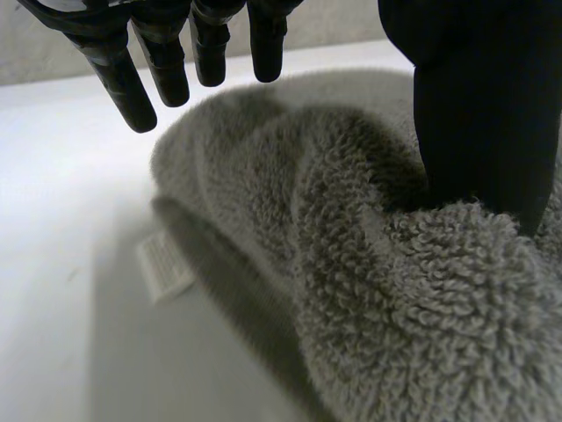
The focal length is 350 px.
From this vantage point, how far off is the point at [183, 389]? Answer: The point at [183, 389] sits about 0.123 m away.
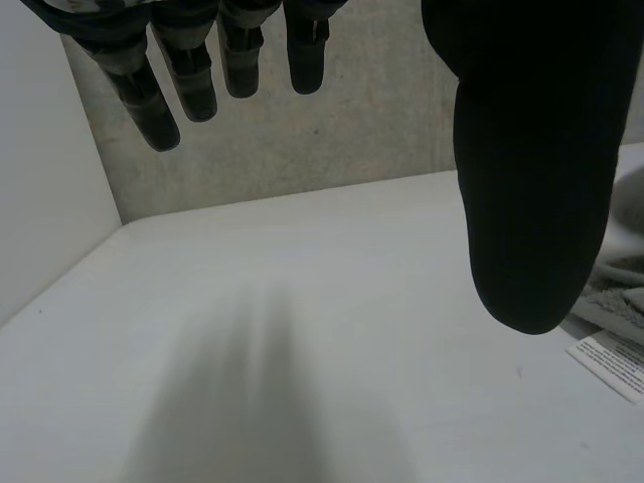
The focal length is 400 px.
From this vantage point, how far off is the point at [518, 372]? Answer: The point at [518, 372] sits about 0.222 m away.
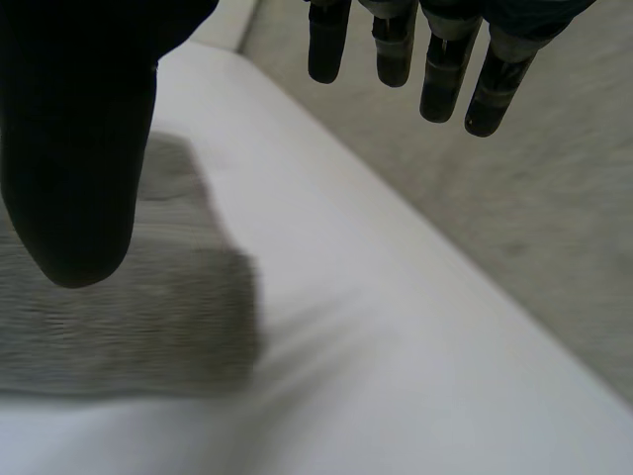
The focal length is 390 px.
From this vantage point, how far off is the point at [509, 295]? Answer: The point at [509, 295] sits about 0.668 m away.
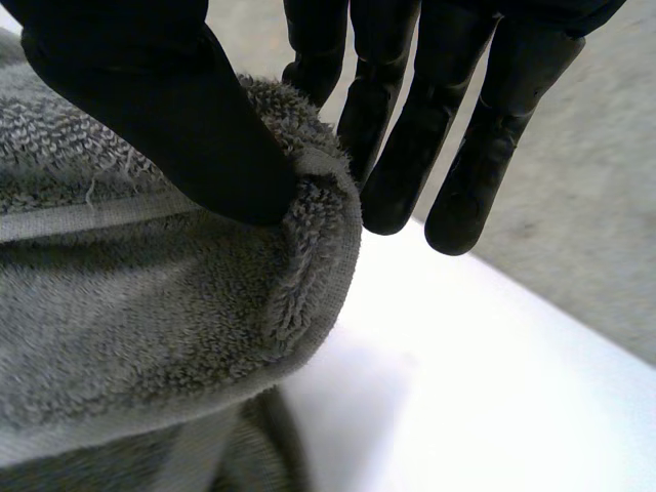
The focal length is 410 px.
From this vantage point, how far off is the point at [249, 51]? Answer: The point at [249, 51] sits about 0.758 m away.
